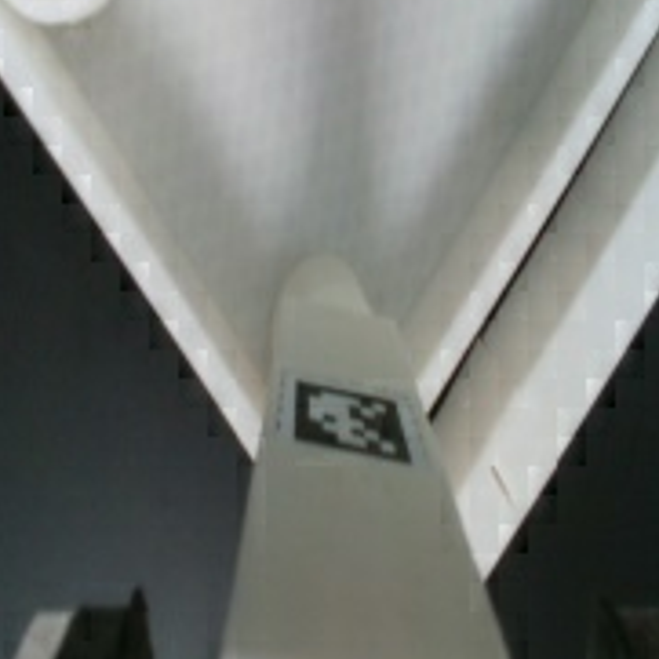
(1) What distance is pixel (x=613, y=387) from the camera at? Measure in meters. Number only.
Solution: 0.216
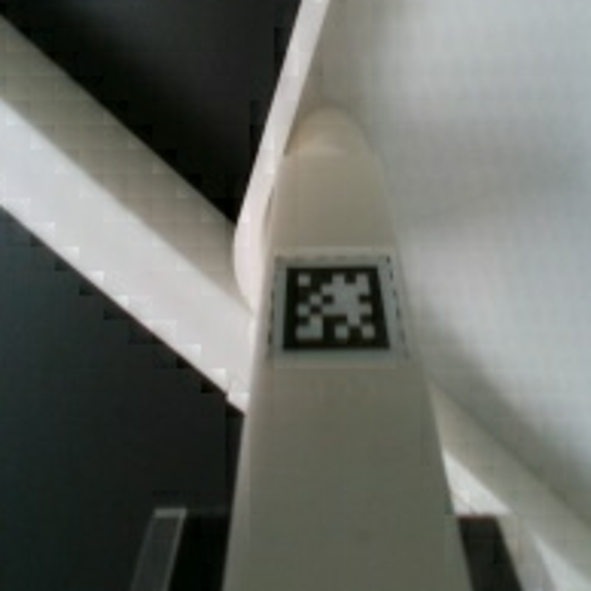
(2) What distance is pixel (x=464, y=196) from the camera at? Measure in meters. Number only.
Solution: 0.170
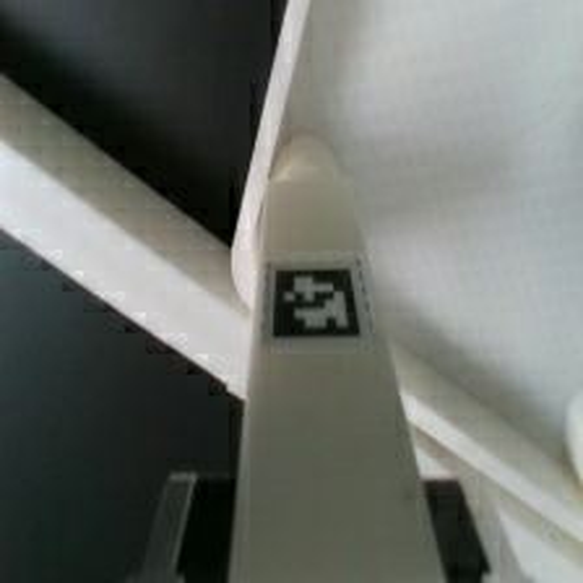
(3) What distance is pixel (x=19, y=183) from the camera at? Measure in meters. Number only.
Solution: 0.149
